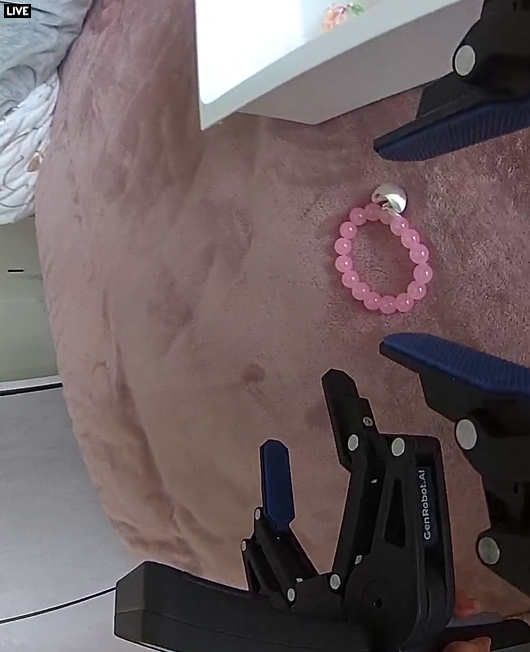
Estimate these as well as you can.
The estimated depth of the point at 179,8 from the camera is 39.1 centimetres.
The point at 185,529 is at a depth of 46.5 centimetres.
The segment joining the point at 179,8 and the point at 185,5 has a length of 1.5 centimetres.
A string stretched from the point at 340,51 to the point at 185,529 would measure 50.9 centimetres.
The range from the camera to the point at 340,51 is 14.5 centimetres.
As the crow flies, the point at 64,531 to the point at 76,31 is 168.7 centimetres.
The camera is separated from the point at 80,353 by 59.8 centimetres.
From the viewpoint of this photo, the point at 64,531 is 139.0 centimetres away.
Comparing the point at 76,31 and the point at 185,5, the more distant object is the point at 76,31.
